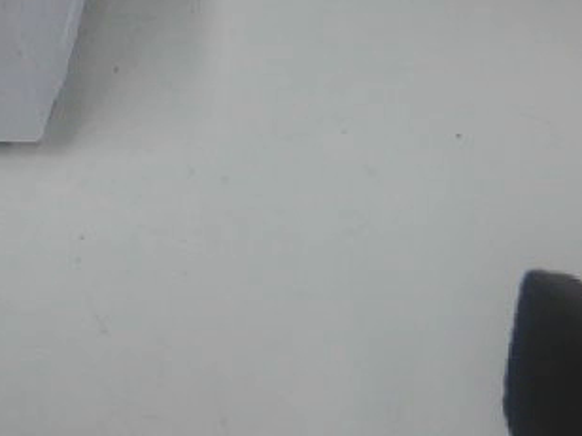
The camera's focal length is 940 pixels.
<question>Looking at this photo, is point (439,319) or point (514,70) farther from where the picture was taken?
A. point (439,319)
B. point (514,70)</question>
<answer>B. point (514,70)</answer>
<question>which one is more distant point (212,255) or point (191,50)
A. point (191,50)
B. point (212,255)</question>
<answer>A. point (191,50)</answer>
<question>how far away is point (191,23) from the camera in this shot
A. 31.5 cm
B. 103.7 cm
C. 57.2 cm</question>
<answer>C. 57.2 cm</answer>
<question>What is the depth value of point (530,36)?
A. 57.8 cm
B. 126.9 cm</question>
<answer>A. 57.8 cm</answer>
